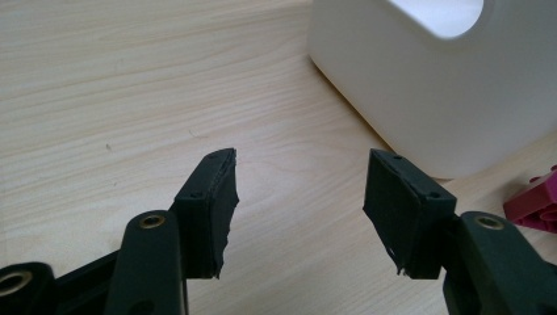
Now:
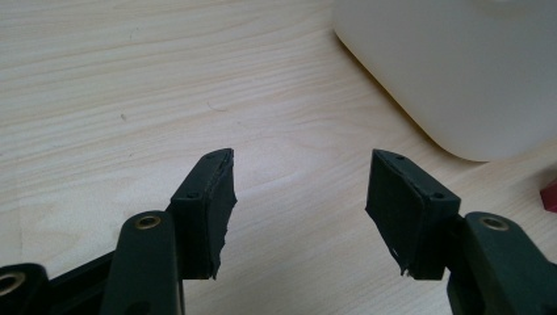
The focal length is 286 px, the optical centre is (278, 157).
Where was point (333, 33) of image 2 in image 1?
[308, 58]
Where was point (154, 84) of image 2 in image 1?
[138, 114]
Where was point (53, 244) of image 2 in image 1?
hidden
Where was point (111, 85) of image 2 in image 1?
[96, 116]
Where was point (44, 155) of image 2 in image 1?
[30, 187]
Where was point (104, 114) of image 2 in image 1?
[90, 145]
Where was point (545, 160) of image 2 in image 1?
[508, 174]
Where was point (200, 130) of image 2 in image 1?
[182, 157]
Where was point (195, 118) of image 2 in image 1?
[177, 146]
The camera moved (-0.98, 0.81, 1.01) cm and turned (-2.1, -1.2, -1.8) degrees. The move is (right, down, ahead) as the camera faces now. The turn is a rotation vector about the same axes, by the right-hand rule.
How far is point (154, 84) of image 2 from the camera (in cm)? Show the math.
Same point in image 1: (138, 114)
Lens distortion: small
Without the rotation = (138, 114) rotated by (2.1, 1.2, 1.8) degrees = (146, 99)
Shift in y = 99 - 84 = 15 px
Pixels from centre = 99 - 157 = -58 px
Depth = (focal length * move down - pixels from centre * move ahead) / shift = (286 * 0.81 - (-58) * 1.01) / 15 = (231.66 - (-58.58)) / 15 = 290.24 / 15 = 19.3 cm
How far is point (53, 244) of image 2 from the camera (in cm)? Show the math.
Same point in image 1: hidden, so can't triangulate
Depth: about 13.1 cm
